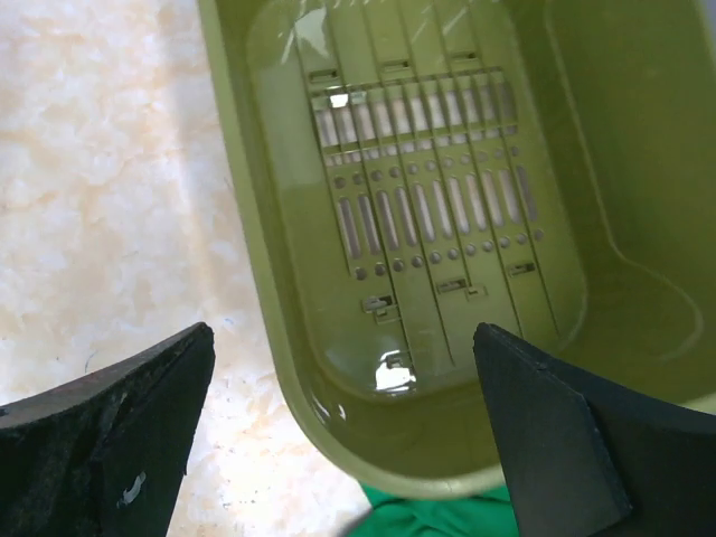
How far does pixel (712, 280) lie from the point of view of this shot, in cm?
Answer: 26.7 centimetres
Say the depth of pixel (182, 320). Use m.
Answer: 0.344 metres
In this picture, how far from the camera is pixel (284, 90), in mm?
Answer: 358 millimetres
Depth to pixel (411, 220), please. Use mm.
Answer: 363 millimetres
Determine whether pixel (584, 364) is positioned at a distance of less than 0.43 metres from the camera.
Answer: Yep
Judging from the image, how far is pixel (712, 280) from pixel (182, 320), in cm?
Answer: 36.6 centimetres
